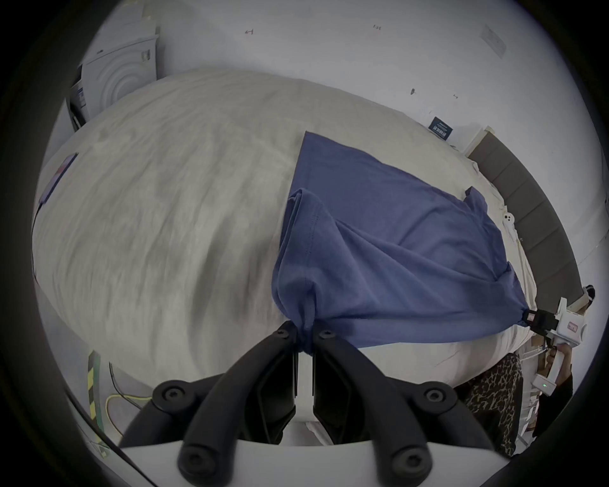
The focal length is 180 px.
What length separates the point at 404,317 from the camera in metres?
0.178

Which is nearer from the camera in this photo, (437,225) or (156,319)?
(156,319)

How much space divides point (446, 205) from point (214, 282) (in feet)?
1.412

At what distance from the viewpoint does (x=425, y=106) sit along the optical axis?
72.0 cm

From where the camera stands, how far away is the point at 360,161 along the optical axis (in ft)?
0.932

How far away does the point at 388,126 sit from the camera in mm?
491

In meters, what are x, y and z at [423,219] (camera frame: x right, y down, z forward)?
(0.198, -0.041, 0.257)

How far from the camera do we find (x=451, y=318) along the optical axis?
189mm

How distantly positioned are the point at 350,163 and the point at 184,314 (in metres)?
0.303

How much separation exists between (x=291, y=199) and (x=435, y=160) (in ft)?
1.911

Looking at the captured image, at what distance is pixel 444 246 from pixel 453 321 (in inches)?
4.92

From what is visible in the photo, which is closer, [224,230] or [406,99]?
[224,230]

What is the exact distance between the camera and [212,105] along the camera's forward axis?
0.302m

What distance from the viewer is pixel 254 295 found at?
15.0 centimetres

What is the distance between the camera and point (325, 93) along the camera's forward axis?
0.548 metres

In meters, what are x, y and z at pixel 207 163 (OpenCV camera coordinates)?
(-0.135, -0.112, 0.210)

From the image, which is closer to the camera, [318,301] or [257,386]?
[257,386]

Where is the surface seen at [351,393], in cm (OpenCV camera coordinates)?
(1.7, 5.4, 4.9)

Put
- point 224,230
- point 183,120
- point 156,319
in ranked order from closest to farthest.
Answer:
point 156,319, point 224,230, point 183,120

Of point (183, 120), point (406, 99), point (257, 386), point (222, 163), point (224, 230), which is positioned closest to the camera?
point (257, 386)

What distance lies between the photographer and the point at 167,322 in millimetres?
117

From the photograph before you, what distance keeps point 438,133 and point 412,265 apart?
1.250 metres

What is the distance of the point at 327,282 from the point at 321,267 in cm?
1.4
